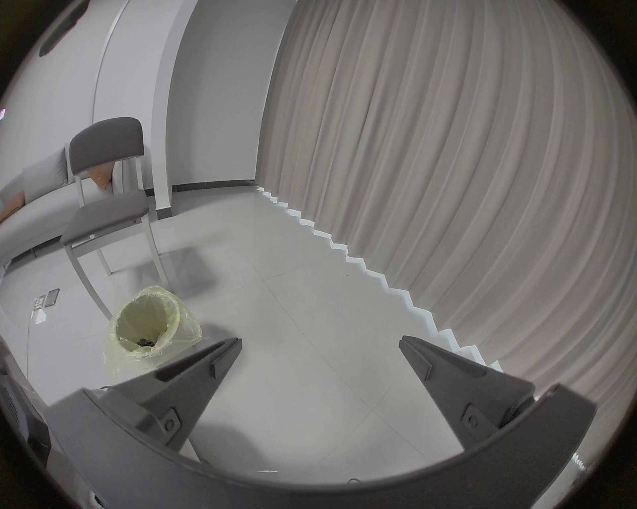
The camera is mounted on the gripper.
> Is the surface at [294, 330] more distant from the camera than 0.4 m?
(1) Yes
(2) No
(1)
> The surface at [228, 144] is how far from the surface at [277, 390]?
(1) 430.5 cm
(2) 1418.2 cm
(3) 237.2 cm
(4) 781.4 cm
(3)
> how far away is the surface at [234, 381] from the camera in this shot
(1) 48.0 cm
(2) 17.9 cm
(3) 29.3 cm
(1)
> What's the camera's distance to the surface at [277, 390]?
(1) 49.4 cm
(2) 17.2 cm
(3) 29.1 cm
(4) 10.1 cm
(1)
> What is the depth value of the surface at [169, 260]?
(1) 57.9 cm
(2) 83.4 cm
(2)
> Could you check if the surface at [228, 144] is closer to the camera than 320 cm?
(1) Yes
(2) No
(1)
